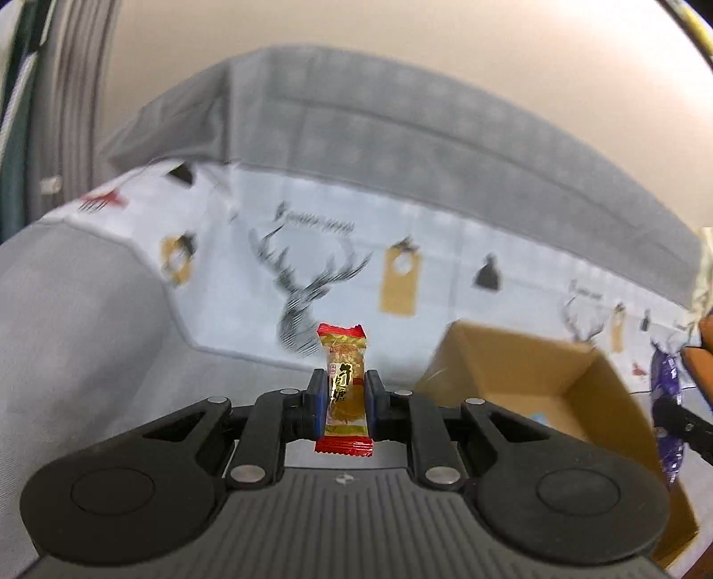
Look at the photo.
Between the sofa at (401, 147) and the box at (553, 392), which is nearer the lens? The box
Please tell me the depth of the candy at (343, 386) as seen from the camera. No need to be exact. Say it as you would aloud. Fourteen centimetres
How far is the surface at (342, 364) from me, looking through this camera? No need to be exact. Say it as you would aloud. Fifteen centimetres
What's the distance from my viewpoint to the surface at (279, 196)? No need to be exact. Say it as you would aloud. Fifty-two centimetres
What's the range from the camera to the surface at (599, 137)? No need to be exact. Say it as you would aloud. Sixty-three centimetres
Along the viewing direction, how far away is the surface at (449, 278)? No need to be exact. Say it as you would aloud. Fifty-six centimetres
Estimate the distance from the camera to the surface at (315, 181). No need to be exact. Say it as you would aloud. Fifty-two centimetres
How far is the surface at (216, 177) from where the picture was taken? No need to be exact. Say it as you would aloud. Forty-eight centimetres
